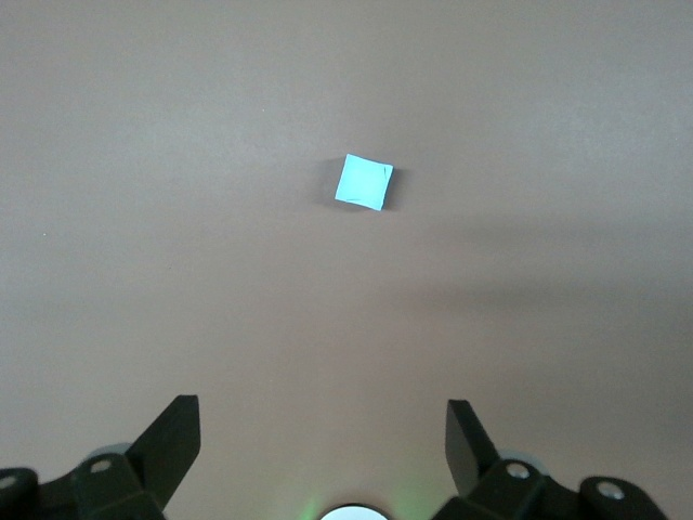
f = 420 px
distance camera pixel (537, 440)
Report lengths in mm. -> ~659 mm
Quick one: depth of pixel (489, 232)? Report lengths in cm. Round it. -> ~60 cm
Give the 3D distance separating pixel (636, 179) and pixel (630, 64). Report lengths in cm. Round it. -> ~15 cm
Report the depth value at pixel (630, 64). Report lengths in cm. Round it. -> ~54 cm
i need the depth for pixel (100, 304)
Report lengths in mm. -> ~648 mm
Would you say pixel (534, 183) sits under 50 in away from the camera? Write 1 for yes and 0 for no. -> 1
